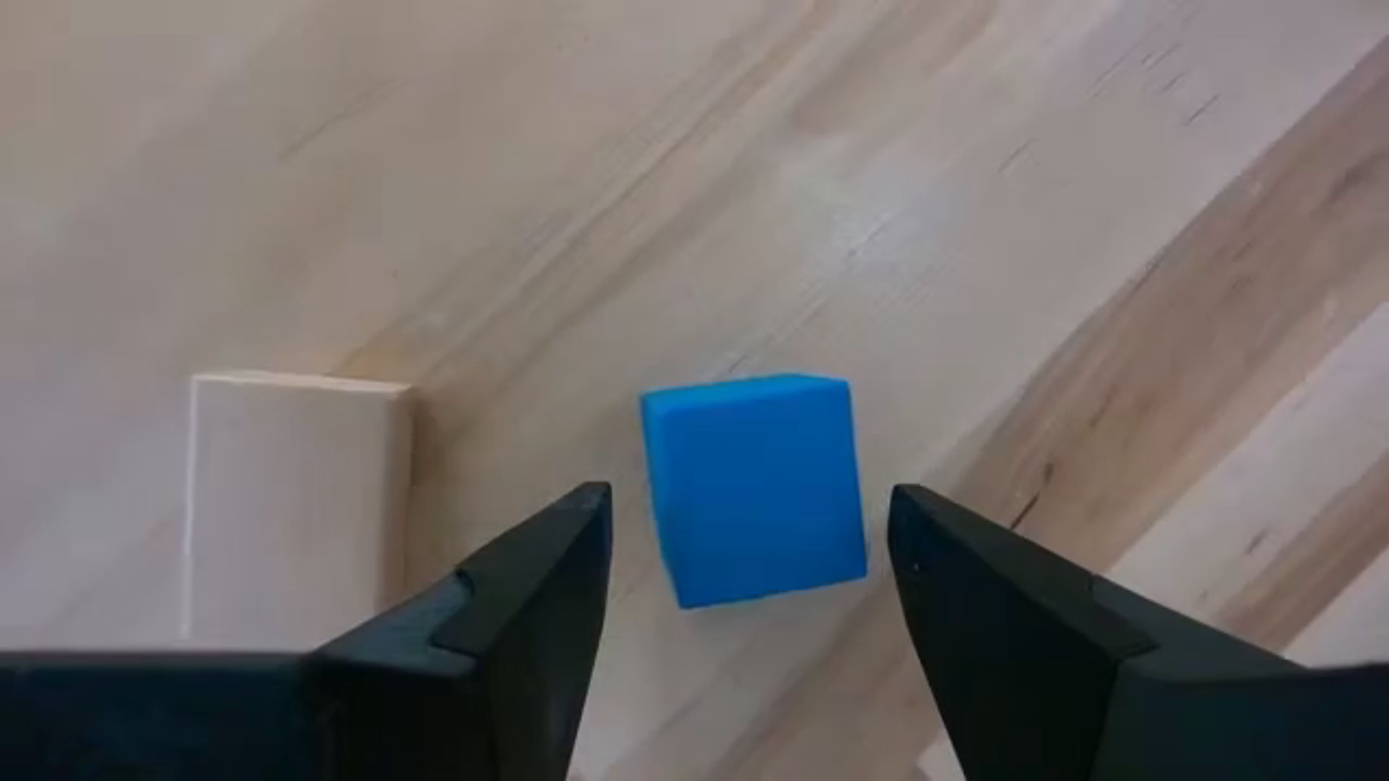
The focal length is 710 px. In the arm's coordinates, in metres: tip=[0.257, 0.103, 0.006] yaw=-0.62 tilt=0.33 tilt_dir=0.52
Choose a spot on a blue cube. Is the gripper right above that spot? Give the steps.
Blue cube: pixel (749, 437)
Going straight down, the gripper lands at: (763, 519)
Gap right in the image ≈ -0.003 m
Gap up in the image ≈ 0.013 m
Image right, in the arm's axes = (cos(yaw), sin(yaw)) = (cos(-0.62), sin(-0.62)) = (0.814, -0.581)
Image up, in the arm's axes = (-sin(yaw), cos(yaw)) = (0.581, 0.814)
Move = gap right × image right + gap up × image up = -0.003 × (0.814, -0.581) + 0.013 × (0.581, 0.814) = (0.005, 0.012) m
Goal = tip + move = (0.257, 0.103) + (0.005, 0.012) = (0.262, 0.115) m
Distance to move = √(0.005² + 0.012²) = 0.013 m
Lined up (within 0.02 m)? 0.013 < 0.02, so yes
